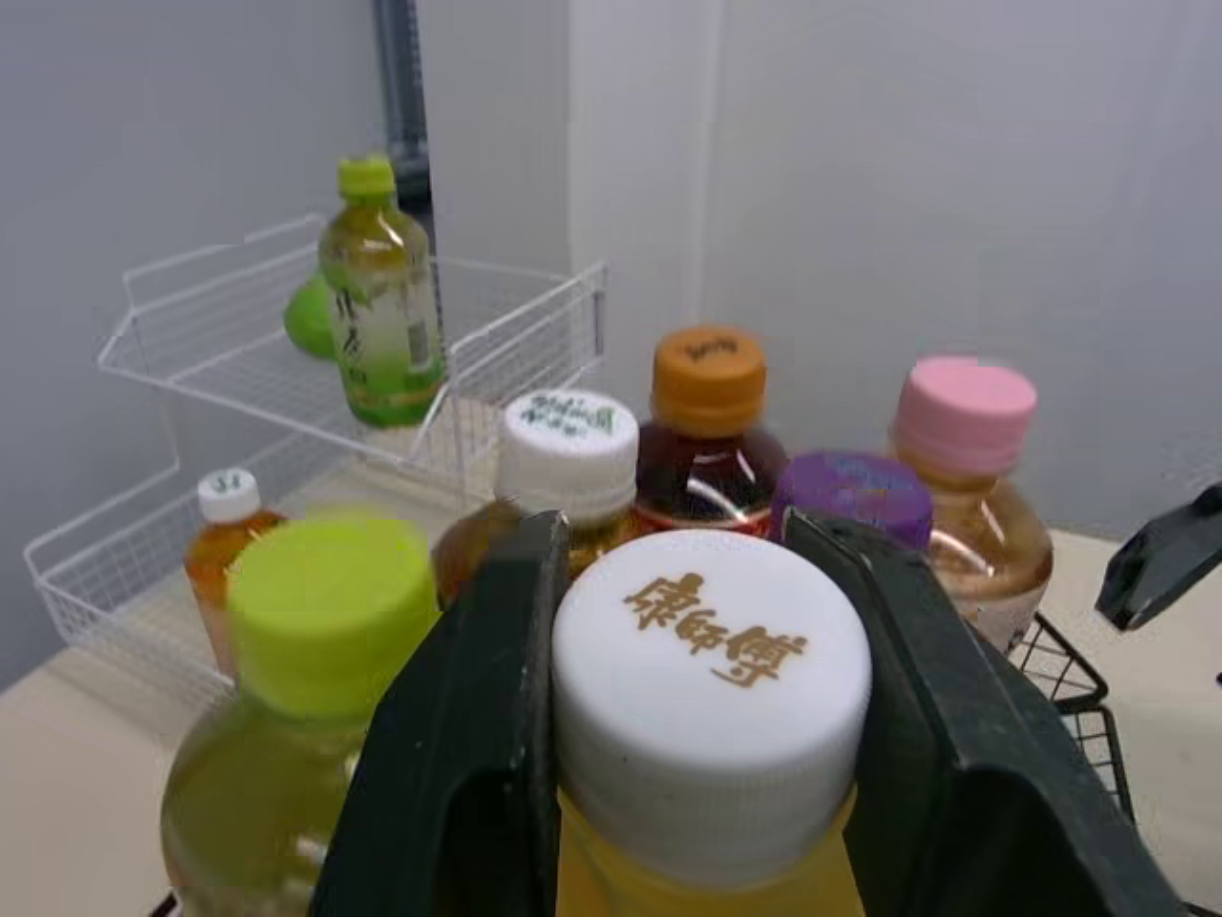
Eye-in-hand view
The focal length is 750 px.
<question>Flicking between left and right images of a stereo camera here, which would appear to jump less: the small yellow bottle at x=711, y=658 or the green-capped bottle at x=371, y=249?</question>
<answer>the green-capped bottle</answer>
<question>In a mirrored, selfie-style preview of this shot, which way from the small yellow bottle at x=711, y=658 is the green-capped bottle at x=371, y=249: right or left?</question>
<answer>right</answer>
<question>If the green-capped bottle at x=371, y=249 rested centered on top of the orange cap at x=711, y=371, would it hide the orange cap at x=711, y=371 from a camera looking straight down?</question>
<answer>yes</answer>
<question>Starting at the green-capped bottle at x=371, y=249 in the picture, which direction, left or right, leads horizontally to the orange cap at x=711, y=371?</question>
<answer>right</answer>
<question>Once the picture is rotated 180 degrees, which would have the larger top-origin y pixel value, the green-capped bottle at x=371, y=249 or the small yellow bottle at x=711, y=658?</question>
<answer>the green-capped bottle</answer>
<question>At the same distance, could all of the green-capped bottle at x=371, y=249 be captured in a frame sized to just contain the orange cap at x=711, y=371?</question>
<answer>no</answer>
